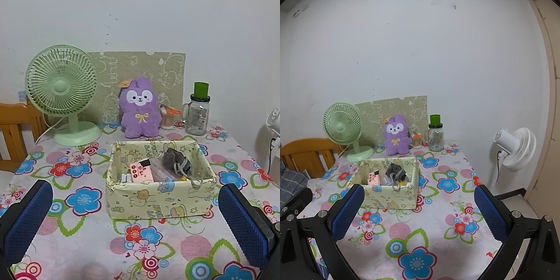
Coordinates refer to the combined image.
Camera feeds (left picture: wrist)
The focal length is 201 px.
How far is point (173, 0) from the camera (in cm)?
63.4
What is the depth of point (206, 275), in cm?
23.7
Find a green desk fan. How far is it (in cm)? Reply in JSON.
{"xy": [62, 89], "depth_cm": 51.2}
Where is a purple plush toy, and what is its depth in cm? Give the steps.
Pixel: (140, 109)
Opposite edges: (120, 111), (159, 105)
Size in the image = sqrt((159 - 120)^2 + (111 - 105)^2) = 39 px
True size ≈ 14.0 cm
Depth = focal length * true size / size in the image = 201 * 14.0 / 39 = 72.2 cm
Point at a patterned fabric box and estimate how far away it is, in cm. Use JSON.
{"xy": [158, 197], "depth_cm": 32.7}
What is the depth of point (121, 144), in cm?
45.3
